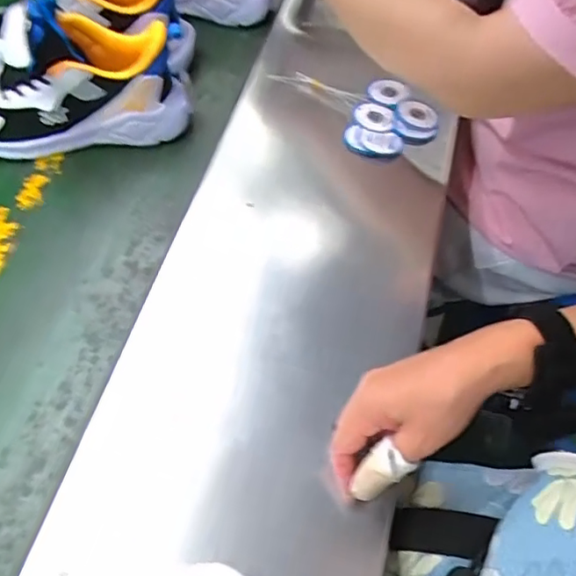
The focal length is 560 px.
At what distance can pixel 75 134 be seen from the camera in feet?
1.871

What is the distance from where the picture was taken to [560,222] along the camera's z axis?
0.586 meters

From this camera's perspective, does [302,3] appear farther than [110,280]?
Yes

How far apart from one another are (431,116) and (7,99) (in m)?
0.424

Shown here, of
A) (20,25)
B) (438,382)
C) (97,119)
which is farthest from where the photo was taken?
(97,119)

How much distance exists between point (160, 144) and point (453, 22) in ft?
1.022

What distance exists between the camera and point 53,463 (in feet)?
1.398

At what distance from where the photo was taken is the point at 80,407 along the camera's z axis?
45.0cm

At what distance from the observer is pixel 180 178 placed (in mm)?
575

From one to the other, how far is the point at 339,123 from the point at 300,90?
0.055m

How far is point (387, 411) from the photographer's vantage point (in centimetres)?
35.7

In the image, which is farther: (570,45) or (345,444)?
(570,45)

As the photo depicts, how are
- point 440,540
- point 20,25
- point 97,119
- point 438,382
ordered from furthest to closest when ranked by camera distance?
point 97,119, point 20,25, point 440,540, point 438,382

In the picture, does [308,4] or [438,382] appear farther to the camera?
[308,4]

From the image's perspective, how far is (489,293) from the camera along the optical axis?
68.8 centimetres

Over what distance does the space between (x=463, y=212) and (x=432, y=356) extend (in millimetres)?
328

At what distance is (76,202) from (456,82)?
367 mm

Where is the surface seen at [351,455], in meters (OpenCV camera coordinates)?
(0.044, 0.115, 0.381)

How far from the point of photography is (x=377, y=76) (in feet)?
2.003

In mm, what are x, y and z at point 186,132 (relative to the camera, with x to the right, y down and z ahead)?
(-108, -166, 599)

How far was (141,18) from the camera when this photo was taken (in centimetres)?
58.1

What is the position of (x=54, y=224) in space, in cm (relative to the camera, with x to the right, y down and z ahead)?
(-22.6, -6.2, 54.1)

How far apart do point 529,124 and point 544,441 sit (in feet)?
1.036
